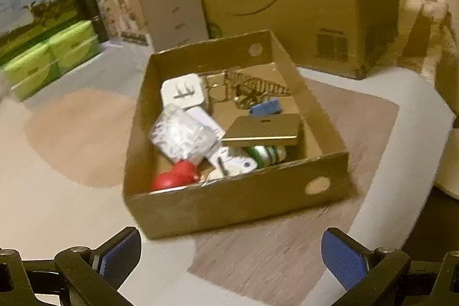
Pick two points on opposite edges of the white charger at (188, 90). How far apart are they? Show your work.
Actual span ≈ 6.4 cm
Edge pixels: (161, 97), (204, 87)
Span in the image = √((204 - 161)² + (97 - 87)²) = 44 px
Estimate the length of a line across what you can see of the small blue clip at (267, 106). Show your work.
Actual span ≈ 4.5 cm
Edge pixels: (249, 110), (280, 104)
Span in the image = √((280 - 249)² + (110 - 104)²) = 32 px
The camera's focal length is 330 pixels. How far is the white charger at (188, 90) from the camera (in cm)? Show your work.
Depth = focal length · actual span / span in the image = 330 · 6.4 / 44 = 48.0 cm
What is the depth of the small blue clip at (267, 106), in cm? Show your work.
Depth = focal length · actual span / span in the image = 330 · 4.5 / 32 = 46.4 cm
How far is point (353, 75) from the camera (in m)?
0.491
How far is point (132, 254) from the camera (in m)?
0.121
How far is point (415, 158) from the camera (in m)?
0.353
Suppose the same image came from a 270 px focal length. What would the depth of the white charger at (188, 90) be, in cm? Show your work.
Depth = focal length · actual span / span in the image = 270 · 6.4 / 44 = 39.3 cm
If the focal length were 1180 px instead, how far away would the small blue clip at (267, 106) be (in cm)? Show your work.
Depth = focal length · actual span / span in the image = 1180 · 4.5 / 32 = 165.9 cm
